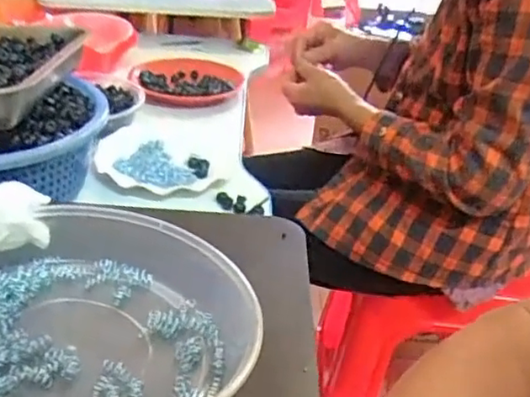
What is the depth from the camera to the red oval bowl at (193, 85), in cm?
109.6
